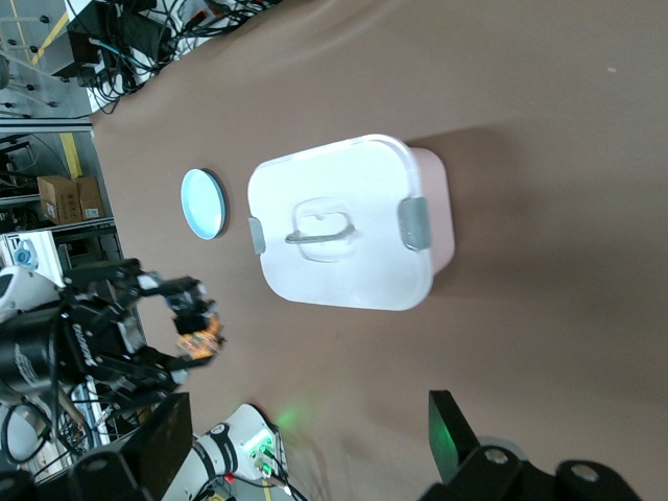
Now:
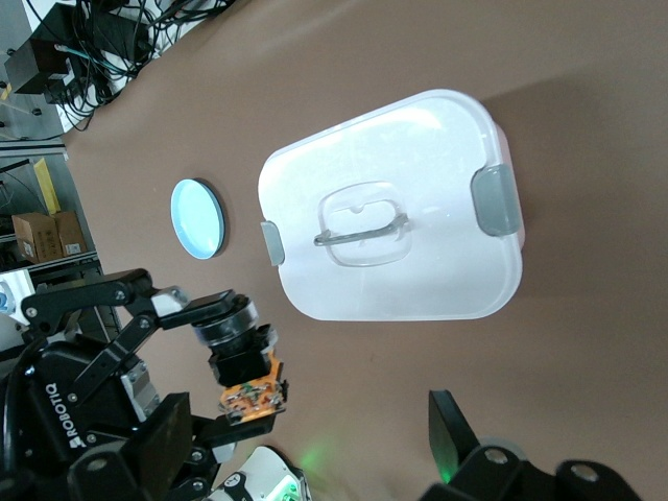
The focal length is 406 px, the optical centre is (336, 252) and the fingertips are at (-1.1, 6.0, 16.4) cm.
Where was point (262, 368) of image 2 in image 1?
[203, 325]
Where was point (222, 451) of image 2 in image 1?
[177, 374]
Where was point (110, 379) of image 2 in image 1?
[112, 324]
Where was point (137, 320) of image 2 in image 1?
[128, 290]
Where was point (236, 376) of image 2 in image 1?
[187, 329]
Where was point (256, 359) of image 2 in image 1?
[200, 320]
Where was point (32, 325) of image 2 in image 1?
[67, 287]
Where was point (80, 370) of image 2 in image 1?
[94, 317]
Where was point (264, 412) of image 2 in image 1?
[206, 354]
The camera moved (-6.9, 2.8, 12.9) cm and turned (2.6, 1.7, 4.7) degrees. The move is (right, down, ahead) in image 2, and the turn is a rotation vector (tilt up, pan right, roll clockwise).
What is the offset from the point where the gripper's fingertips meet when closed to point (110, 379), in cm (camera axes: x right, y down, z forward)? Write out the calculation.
Same point in image 1: (112, 324)
Lens distortion: small, but the parallax is too slight for a reliable depth
Depth by eye: about 20.6 cm
Right of the camera = (x - centre x) * depth / focal length = (110 - 336) * 20.6 / 406 = -11.5 cm
Down from the camera = (y - centre y) * depth / focal length = (379 - 252) * 20.6 / 406 = 6.4 cm
Offset = (right, down, depth) - fingertips = (-11.5, 6.4, 20.6) - (-1.1, 6.0, 16.4) = (-10.4, 0.4, 4.2) cm
Between the fingers? no
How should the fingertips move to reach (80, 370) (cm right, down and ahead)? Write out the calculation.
Same point in image 1: (94, 317)
Lens distortion: small, but the parallax is too slight for a reliable depth
Depth by eye: about 20.7 cm
Right of the camera: about -13.2 cm
Down from the camera: about 6.1 cm
Offset = (right, down, depth) - fingertips = (-13.2, 6.1, 20.7) - (-1.1, 6.0, 16.4) = (-12.1, 0.1, 4.3) cm
Between the fingers? no
